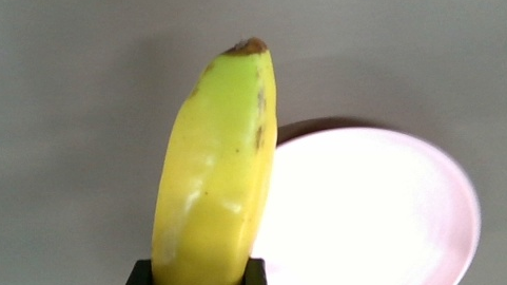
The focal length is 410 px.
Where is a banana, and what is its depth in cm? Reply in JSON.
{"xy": [215, 182], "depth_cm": 12.2}
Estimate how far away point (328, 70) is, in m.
0.258
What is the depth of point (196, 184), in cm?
12.3
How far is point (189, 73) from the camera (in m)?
0.257
